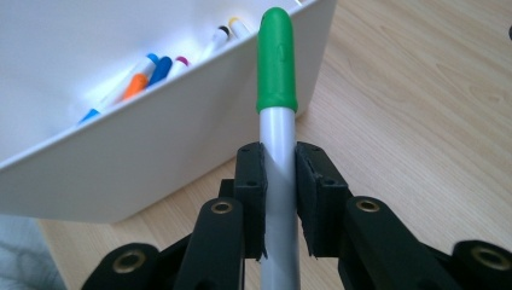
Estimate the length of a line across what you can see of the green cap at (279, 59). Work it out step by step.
True size ≈ 1.4 cm
Opposite edges: (257, 60), (293, 59)
Size in the image = √((293 - 257)² + (60 - 59)²) = 36 px
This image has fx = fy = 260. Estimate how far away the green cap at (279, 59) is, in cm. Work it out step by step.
Depth = focal length · true size / size in the image = 260 · 1.4 / 36 = 10.1 cm
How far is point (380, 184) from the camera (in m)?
0.237
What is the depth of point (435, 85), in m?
0.271
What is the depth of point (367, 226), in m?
0.063
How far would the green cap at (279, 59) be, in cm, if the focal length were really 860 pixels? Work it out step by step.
Depth = focal length · true size / size in the image = 860 · 1.4 / 36 = 33.4 cm
